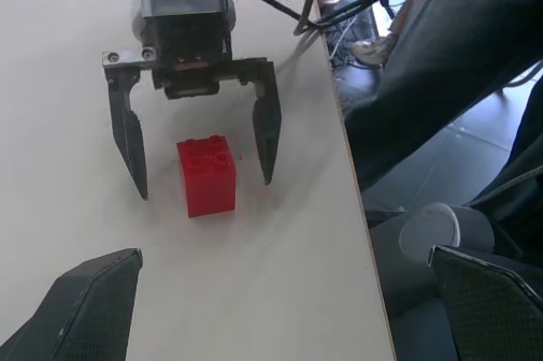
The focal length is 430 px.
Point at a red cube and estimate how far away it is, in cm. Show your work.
Pixel: (208, 164)
Edges: (203, 139), (215, 212)
Span in the image = sqrt((215 - 203)**2 + (212 - 139)**2) = 74 px
Actual span ~ 4.4 cm
Distance from the camera = focal length * actual span / span in the image = 430 * 4.4 / 74 = 25.6 cm
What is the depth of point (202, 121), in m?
0.307
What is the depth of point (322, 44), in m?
0.363
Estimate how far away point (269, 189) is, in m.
0.271
